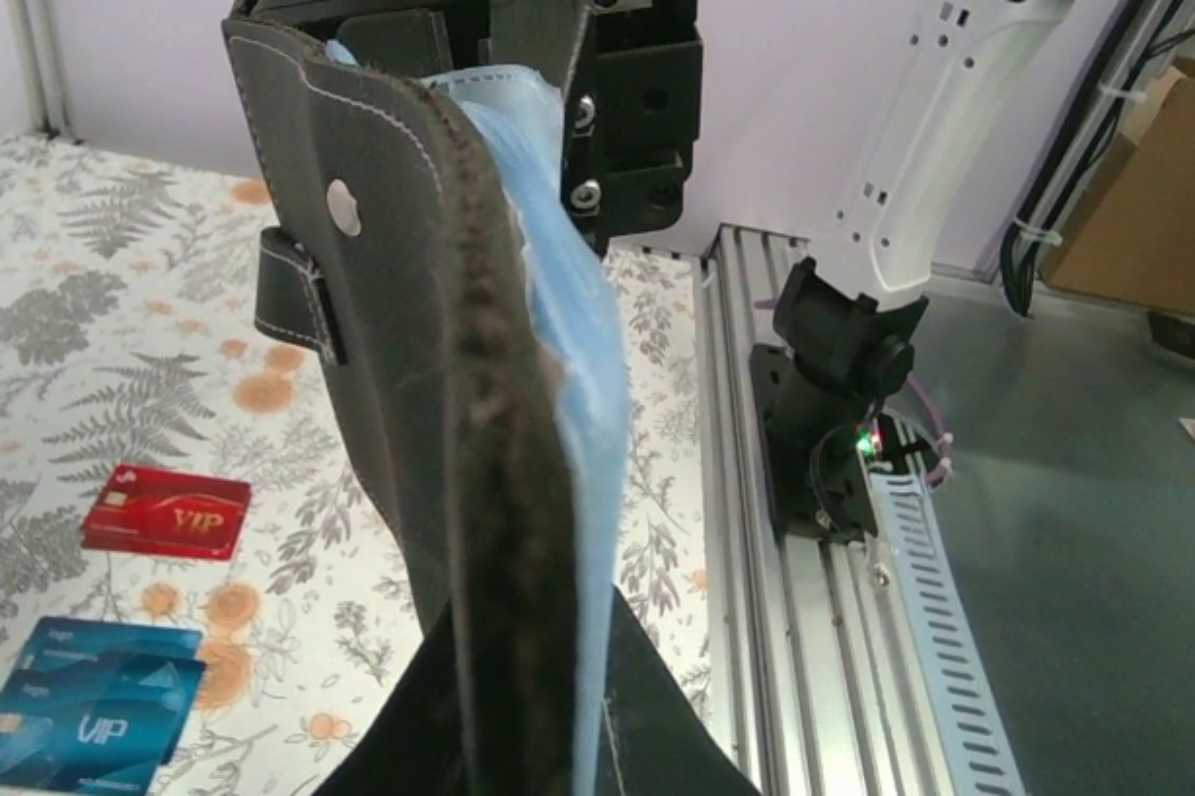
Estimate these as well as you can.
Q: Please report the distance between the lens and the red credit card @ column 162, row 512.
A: 505 millimetres
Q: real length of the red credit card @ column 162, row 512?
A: 88 millimetres
